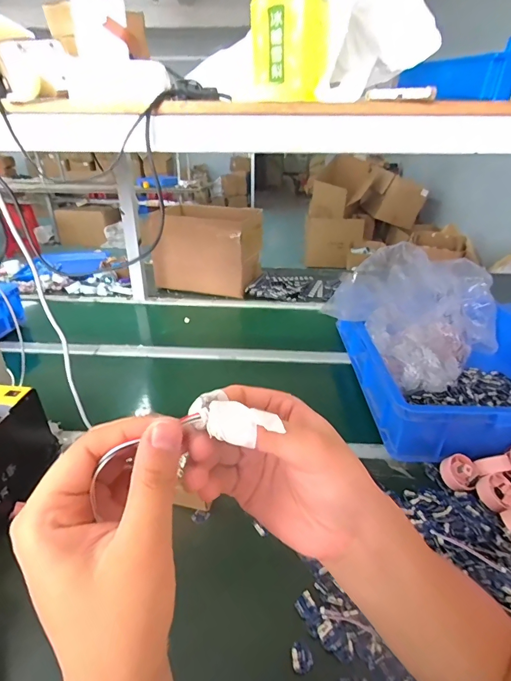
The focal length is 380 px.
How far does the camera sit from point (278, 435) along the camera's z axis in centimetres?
18.3

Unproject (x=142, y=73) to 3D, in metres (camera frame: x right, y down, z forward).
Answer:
(-0.163, -0.388, 0.547)

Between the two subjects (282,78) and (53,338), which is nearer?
(282,78)

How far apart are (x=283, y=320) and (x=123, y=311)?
0.572 meters

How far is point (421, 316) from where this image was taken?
936mm

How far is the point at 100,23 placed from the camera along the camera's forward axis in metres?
0.507

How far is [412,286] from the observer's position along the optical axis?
931 mm

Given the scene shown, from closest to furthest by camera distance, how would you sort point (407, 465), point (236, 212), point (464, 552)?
point (464, 552) → point (407, 465) → point (236, 212)

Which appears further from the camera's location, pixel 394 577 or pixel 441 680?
pixel 441 680

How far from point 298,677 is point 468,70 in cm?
85.0

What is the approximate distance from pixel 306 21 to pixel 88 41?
0.980 feet

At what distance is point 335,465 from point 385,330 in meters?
0.702

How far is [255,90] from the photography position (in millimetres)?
563

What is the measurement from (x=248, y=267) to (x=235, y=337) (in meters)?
0.329

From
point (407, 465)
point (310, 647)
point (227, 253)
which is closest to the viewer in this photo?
point (310, 647)

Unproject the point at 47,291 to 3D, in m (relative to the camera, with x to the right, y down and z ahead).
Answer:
(-0.781, -0.185, 1.415)

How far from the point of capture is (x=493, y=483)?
0.587 meters

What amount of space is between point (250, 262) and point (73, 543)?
144.8 cm

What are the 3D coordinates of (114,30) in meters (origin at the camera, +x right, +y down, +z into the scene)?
(-0.192, -0.422, 0.514)

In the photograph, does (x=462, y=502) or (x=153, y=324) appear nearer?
(x=462, y=502)

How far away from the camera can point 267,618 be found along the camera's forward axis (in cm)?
44.2

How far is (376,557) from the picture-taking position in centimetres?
21.1

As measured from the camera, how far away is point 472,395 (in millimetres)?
791
